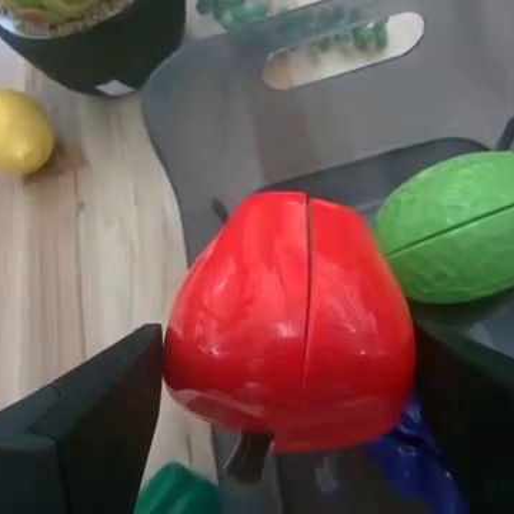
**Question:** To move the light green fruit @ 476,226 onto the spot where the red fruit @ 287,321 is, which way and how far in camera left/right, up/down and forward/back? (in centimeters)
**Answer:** 6.2 centimetres left, 2.2 centimetres down and 5.3 centimetres back.

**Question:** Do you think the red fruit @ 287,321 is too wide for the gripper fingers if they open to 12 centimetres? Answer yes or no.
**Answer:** No.

